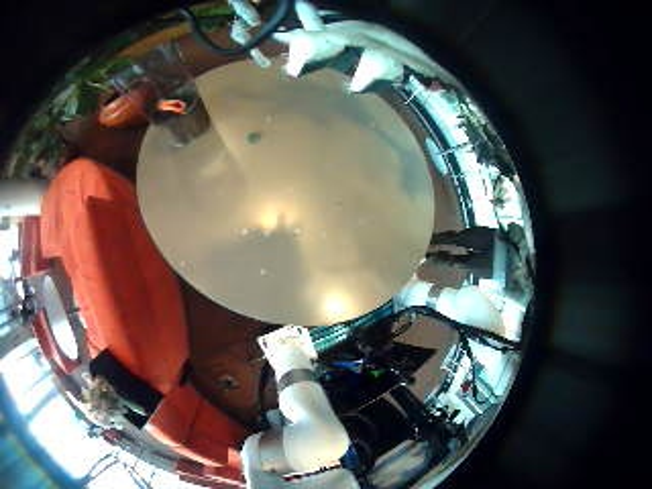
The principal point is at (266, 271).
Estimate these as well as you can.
(1) Guess how far pixel 180,237 is from the lens. (in centimetres) Return JSON.
Solution: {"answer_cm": 29.8}
(2) What distance separates pixel 249,184 from the camera? (in centimetres) Return JSON.
Solution: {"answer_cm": 28.4}
(3) Between pixel 249,184 and pixel 369,153, what's the distance? (in centimetres) Return JSON.
Solution: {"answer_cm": 32.8}
(4) Find the distance between pixel 369,153 and the camera. (in centimetres) Return JSON.
Solution: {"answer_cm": 27.6}
(5) Could you work out the distance between pixel 210,357 and pixel 255,243? (in centimetres) Return JSON.
Solution: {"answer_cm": 119.5}
(6) Where along the depth axis is pixel 255,243, counting from the camera? (in centimetres) Return JSON.
Solution: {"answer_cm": 30.4}
